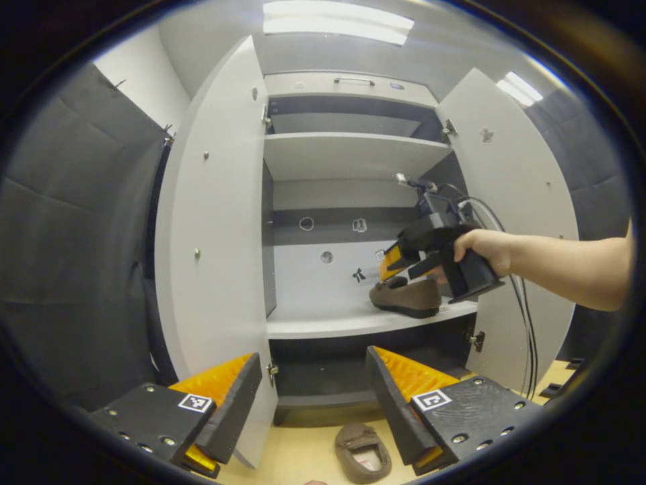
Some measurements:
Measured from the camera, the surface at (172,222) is 4.7 in away.
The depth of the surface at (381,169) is 25.9 in.
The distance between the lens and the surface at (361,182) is 29.2 in.
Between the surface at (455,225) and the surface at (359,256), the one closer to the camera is the surface at (455,225).
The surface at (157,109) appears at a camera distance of 44.5 in.
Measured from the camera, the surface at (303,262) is 27.1 in away.
